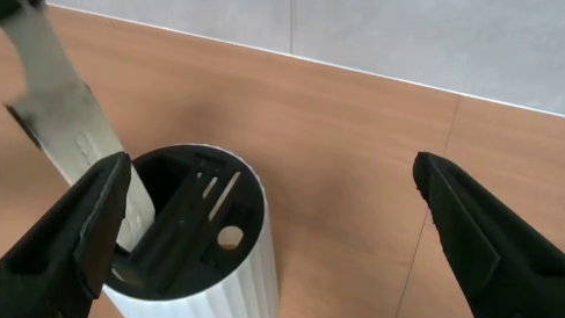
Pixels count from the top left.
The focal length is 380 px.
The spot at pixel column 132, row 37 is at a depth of 86.6 cm.
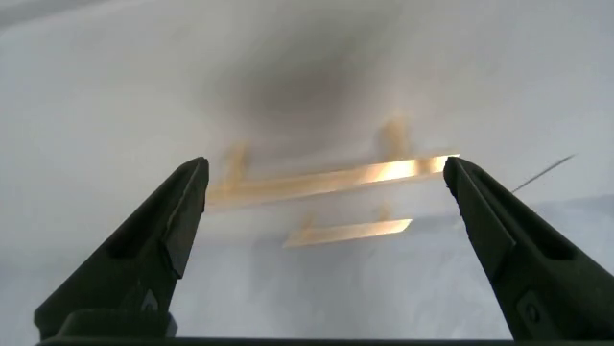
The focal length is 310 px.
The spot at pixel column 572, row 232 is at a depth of 53.9 cm.
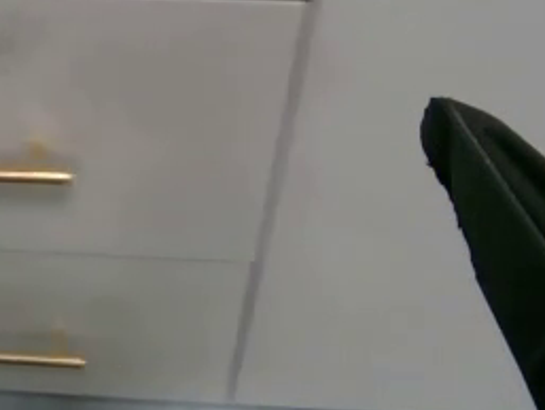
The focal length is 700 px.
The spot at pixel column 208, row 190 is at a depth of 46.0 cm.
